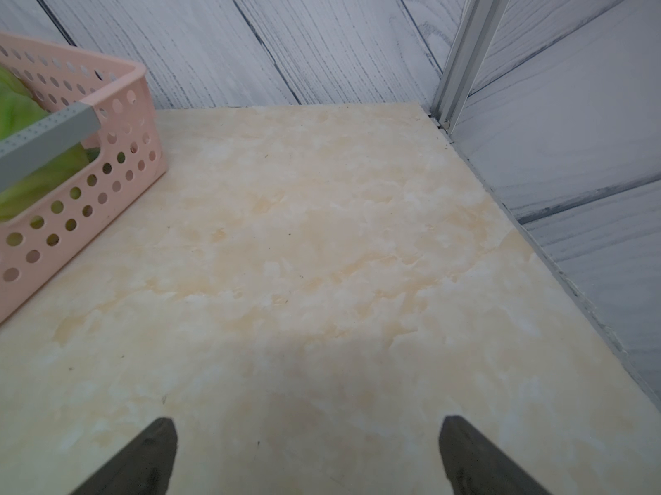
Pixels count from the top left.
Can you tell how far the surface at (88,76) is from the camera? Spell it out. eight inches
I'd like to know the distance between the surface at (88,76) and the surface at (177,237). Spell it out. five inches
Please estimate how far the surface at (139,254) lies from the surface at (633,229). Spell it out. fifteen inches
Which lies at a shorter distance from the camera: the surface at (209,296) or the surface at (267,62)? the surface at (209,296)
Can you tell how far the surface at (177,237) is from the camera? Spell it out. eight inches
